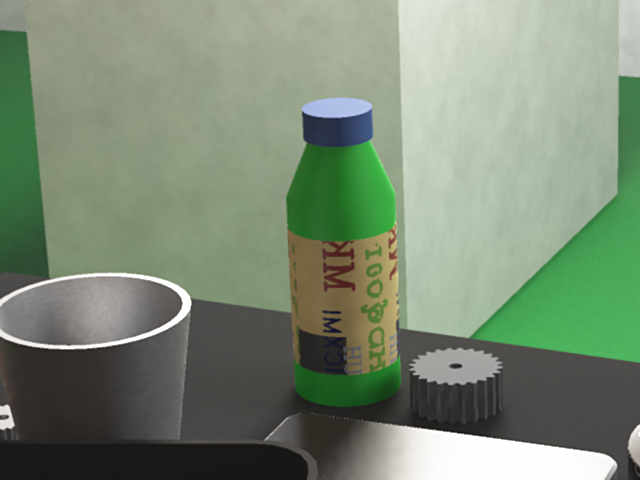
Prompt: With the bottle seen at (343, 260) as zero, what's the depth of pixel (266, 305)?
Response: The front-to-back separation from the bottle seen at (343, 260) back to pixel (266, 305) is 158.0 cm.

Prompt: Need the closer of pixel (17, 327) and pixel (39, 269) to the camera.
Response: Measured from the camera, the closer of pixel (17, 327) and pixel (39, 269) is pixel (17, 327).

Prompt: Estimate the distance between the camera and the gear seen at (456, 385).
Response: The estimated depth of the gear seen at (456, 385) from the camera is 85.2 cm.

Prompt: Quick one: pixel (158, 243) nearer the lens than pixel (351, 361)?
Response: No

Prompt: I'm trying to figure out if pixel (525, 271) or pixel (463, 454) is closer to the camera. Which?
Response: Of pixel (525, 271) and pixel (463, 454), nearest the camera position is pixel (463, 454).

